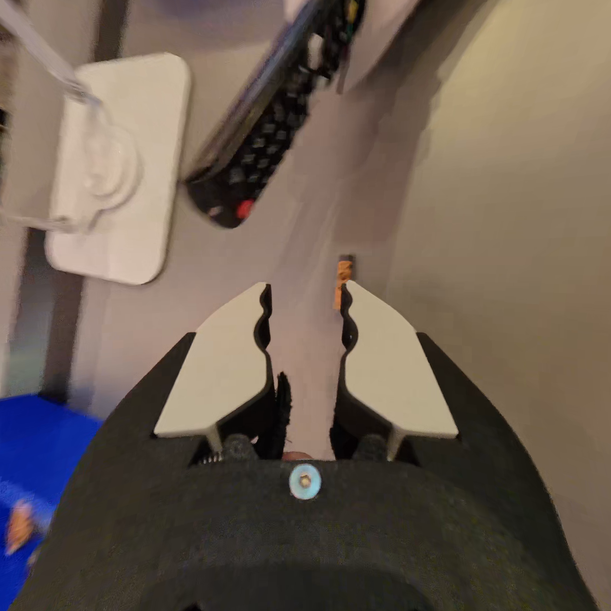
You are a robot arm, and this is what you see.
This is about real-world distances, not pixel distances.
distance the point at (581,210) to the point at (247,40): 29.2 cm.
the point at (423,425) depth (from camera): 6.3 cm.
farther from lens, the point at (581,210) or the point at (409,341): The point at (581,210).
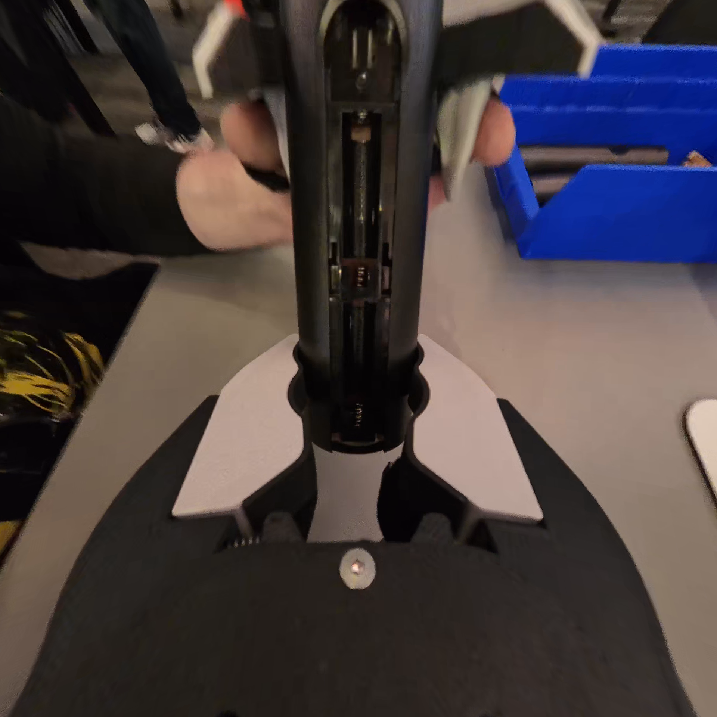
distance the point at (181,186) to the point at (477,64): 26.2 cm.
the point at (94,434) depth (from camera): 23.2 cm.
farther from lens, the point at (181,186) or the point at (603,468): The point at (181,186).
